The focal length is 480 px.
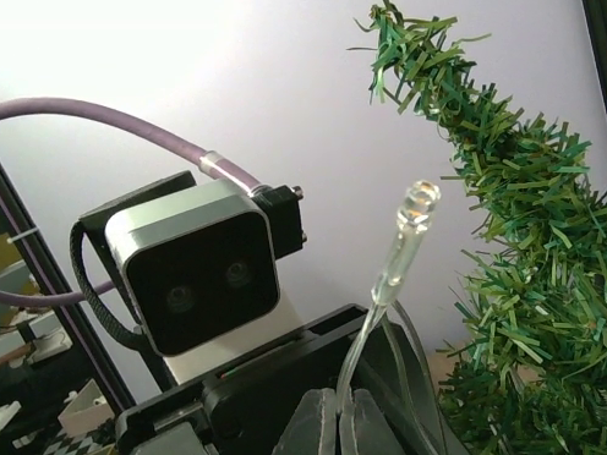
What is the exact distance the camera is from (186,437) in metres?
0.140

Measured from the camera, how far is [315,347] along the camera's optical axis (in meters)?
0.161

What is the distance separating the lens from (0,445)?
125.5 cm

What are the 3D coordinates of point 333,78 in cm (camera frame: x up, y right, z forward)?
(24.3, 5.0, 78.7)

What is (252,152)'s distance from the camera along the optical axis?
0.792 m

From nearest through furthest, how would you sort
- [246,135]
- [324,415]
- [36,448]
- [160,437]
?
[324,415], [160,437], [246,135], [36,448]

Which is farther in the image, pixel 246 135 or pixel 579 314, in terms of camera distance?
pixel 246 135

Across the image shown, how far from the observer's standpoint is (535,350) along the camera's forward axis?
170 mm

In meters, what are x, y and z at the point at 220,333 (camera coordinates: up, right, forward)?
(-0.034, -0.026, 0.154)

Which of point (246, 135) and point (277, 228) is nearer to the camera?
point (277, 228)

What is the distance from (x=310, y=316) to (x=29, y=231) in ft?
1.542

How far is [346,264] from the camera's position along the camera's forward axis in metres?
0.845

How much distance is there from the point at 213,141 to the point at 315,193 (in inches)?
7.33

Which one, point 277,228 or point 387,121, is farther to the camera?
point 387,121

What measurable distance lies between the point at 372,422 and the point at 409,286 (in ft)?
2.696

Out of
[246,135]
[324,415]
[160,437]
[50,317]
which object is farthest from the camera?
[50,317]

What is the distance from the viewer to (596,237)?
6.44 inches

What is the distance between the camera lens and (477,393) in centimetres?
18.6

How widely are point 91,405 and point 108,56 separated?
789mm

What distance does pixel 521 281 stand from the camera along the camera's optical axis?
0.172 metres

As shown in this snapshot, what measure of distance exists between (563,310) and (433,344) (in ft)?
2.557

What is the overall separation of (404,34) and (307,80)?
0.654 m

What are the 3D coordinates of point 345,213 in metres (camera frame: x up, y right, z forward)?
(0.024, 0.074, 0.828)
